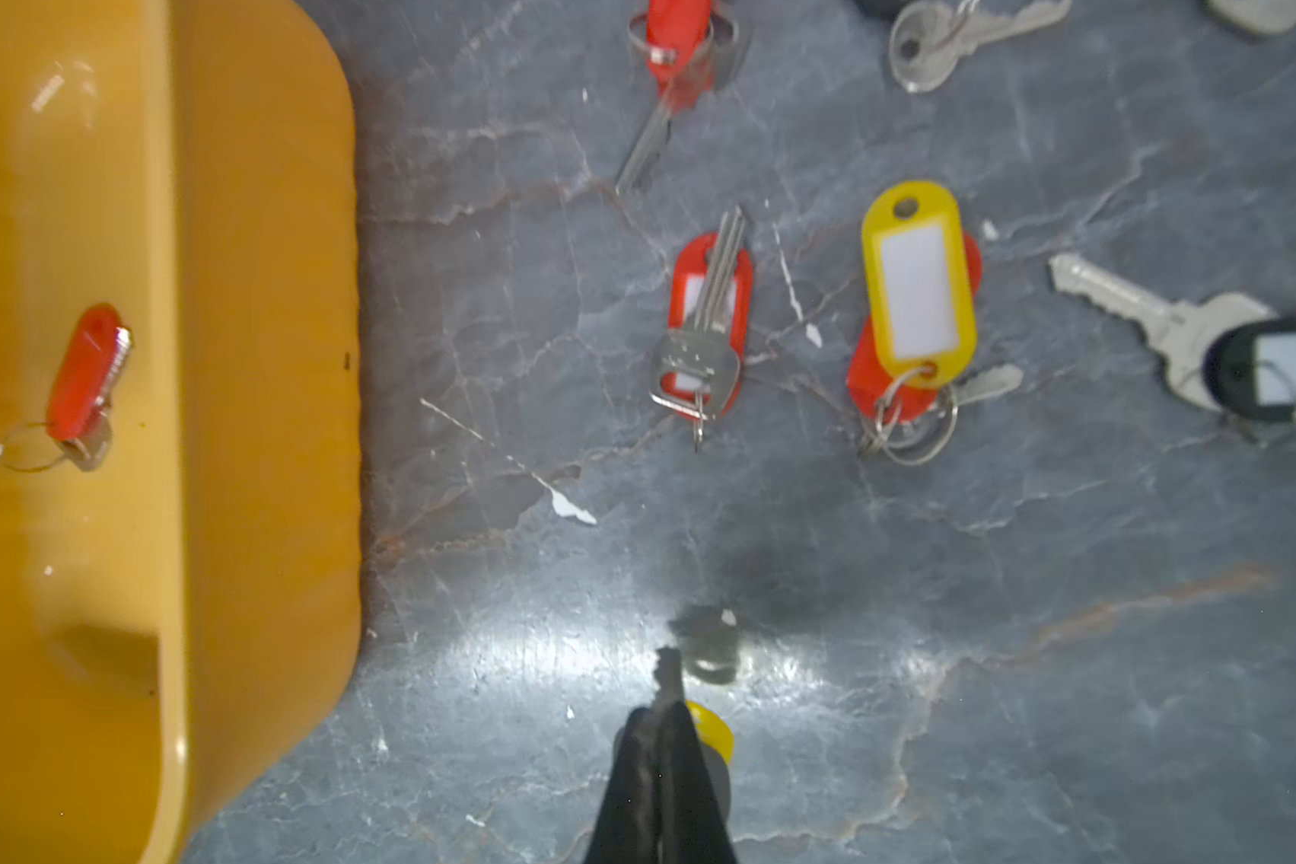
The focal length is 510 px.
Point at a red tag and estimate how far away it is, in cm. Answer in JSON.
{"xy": [868, 378], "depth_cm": 13.3}
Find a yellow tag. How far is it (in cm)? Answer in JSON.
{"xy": [919, 293], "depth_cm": 12.6}
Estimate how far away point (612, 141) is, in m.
0.15
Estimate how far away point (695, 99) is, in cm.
14.3
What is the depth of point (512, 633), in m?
0.16
